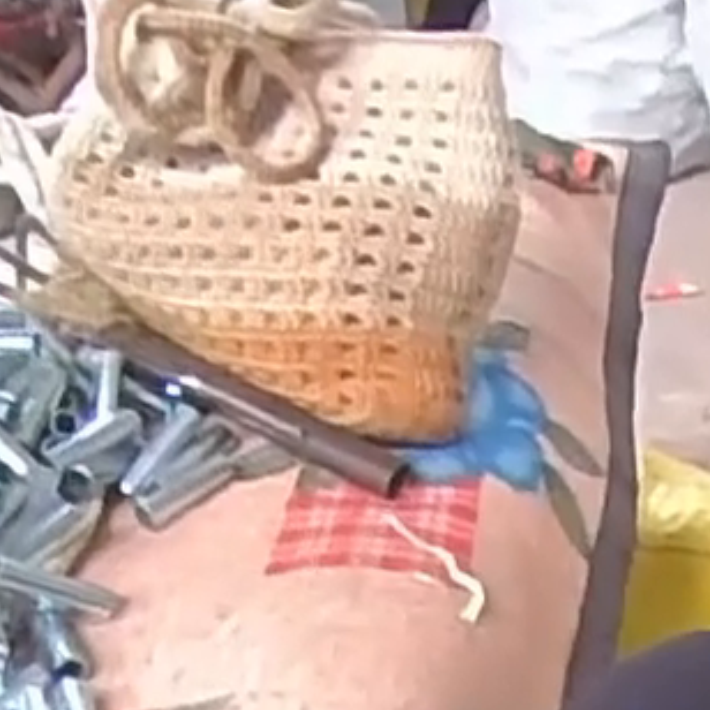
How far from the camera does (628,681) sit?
17.07 inches

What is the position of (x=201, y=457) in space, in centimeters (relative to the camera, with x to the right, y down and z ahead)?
(-6.1, 4.1, 62.8)

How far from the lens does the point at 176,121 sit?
62.9cm

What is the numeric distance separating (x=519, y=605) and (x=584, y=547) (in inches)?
3.53

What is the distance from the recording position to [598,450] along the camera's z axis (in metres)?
0.70

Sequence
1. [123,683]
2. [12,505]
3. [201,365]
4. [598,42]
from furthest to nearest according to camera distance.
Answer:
1. [598,42]
2. [201,365]
3. [12,505]
4. [123,683]

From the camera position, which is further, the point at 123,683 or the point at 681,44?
the point at 681,44

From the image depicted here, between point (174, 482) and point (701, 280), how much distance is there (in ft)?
5.05

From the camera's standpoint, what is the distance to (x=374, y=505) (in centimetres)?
57.8

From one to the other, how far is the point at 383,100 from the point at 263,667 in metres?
0.24

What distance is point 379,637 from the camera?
50.2cm

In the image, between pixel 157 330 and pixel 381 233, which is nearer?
pixel 381 233

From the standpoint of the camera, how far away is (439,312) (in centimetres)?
61.3

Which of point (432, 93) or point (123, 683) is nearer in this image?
point (123, 683)

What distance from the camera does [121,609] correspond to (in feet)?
1.79

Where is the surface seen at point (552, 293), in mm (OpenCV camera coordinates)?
(97, -30, 780)

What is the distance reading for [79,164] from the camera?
0.65 m

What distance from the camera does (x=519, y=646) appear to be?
0.53 meters

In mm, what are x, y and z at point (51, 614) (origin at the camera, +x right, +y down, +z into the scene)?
(-103, 88, 537)

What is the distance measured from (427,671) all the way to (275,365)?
16.8 cm

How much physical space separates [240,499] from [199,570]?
0.05 meters

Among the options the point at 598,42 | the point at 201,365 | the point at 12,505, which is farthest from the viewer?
the point at 598,42

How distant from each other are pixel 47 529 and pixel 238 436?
0.09 m
